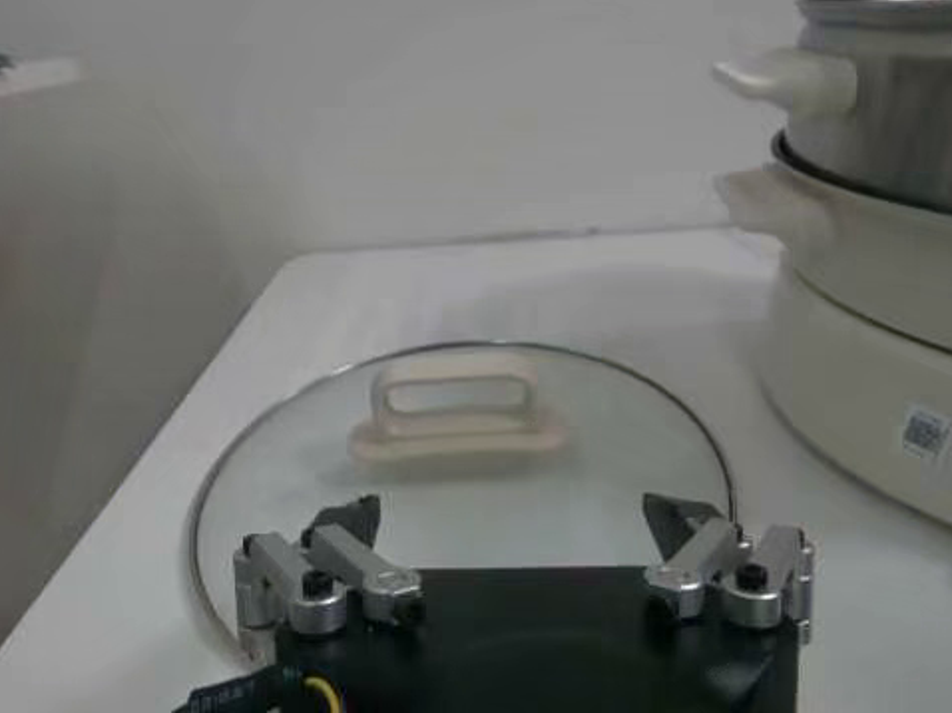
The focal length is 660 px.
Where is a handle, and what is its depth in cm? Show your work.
Location: (803, 80)
Edges: (721, 82), (857, 82)
Size in pixels = 857 − 721 = 136 px
Physical size ≈ 5.6 cm
Depth = focal length × physical size / size in pixels = 660 × 5.6 / 136 = 27.2 cm
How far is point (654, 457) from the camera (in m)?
0.359
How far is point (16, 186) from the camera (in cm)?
65.9
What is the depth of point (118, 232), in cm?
68.2
